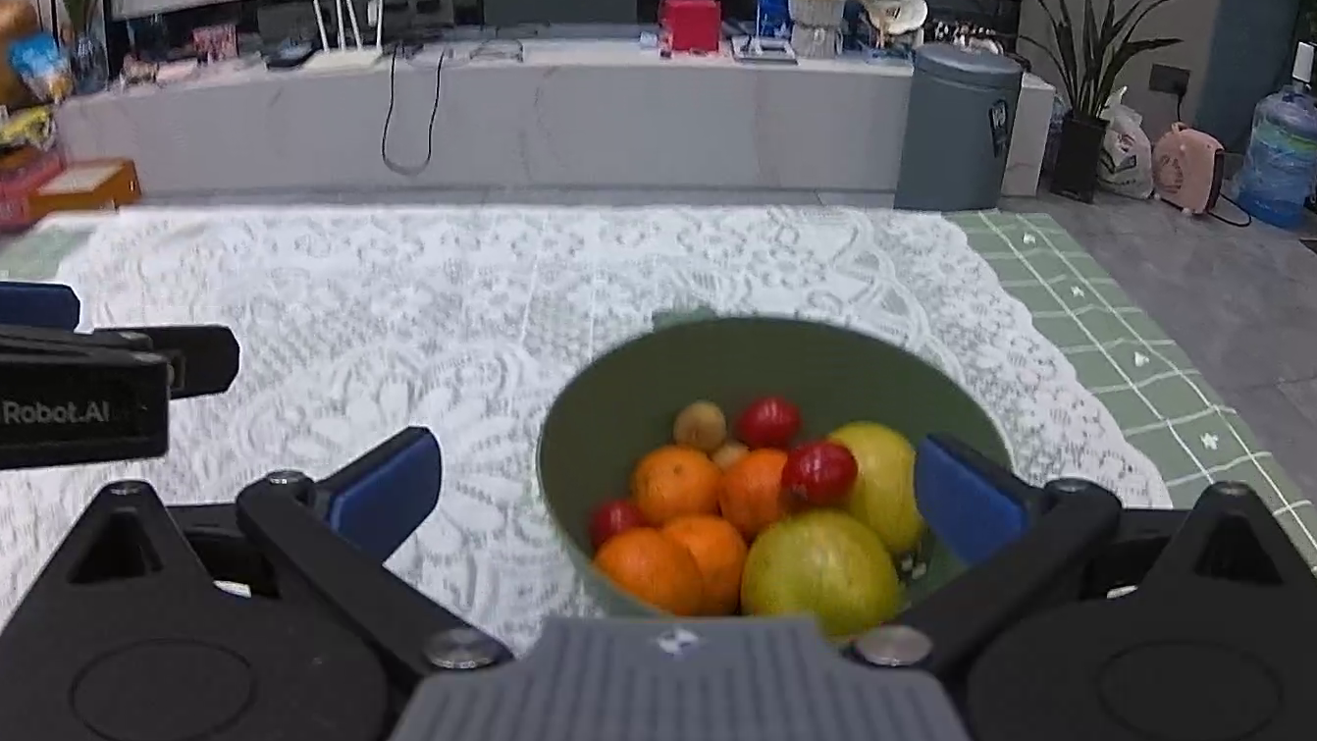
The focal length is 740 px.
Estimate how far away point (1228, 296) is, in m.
1.391
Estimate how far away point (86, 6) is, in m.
1.572
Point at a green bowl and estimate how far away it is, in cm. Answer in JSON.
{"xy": [628, 396], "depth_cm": 35.4}
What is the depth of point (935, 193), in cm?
158.7
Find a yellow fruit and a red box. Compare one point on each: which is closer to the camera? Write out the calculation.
Yellow fruit: pixel (884, 489), depth ≈ 30.1 cm
Red box: pixel (693, 19), depth ≈ 171.6 cm
Depths: 30.1 < 171.6
Closer: yellow fruit
